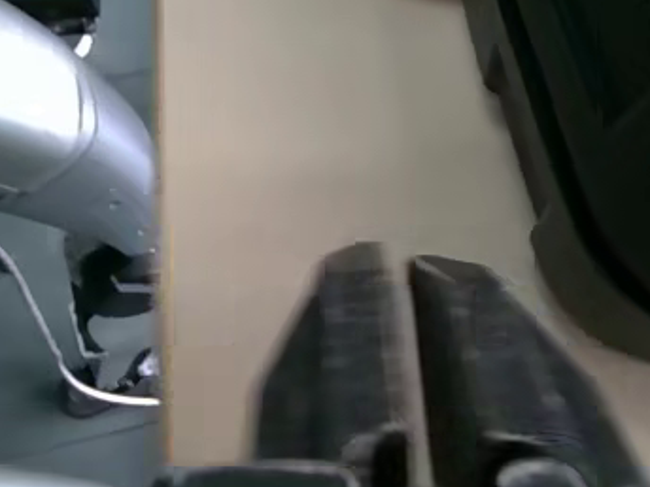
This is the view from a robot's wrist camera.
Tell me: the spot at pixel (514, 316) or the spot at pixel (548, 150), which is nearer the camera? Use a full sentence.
For the spot at pixel (514, 316) versus the spot at pixel (548, 150), closer to the camera is the spot at pixel (514, 316).
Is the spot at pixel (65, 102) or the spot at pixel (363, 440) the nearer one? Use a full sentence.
Of the spot at pixel (65, 102) and the spot at pixel (363, 440), nearest the camera position is the spot at pixel (363, 440).
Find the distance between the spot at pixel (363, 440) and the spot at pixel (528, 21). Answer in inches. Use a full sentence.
The straight-line distance between the spot at pixel (363, 440) and the spot at pixel (528, 21) is 3.6 inches.
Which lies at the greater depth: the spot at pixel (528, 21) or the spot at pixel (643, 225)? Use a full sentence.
Given the spot at pixel (528, 21) and the spot at pixel (643, 225), the farther one from the lens is the spot at pixel (528, 21).
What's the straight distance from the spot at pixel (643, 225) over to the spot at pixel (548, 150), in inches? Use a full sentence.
From the spot at pixel (643, 225) to the spot at pixel (548, 150) it is 1.1 inches.
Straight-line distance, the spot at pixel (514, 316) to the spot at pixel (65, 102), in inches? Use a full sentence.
distance from the spot at pixel (514, 316) to the spot at pixel (65, 102) is roughly 13.7 inches
